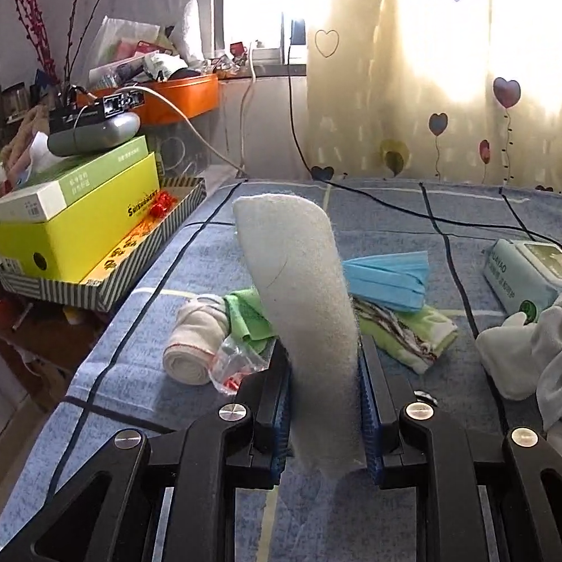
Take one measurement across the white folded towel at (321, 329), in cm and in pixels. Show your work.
Real size ≈ 2.5 cm
Opposite edges: (280, 340), (356, 321)
Size in the image = sqrt((356 - 280)^2 + (340 - 321)^2) = 78 px
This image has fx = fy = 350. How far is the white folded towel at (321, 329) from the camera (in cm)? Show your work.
Distance = focal length * real size / size in the image = 350 * 2.5 / 78 = 11.2 cm
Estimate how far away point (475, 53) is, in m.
0.544
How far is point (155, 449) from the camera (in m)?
0.067
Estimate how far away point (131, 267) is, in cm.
37.3
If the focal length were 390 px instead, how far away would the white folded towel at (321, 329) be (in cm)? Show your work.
Distance = focal length * real size / size in the image = 390 * 2.5 / 78 = 12.5 cm
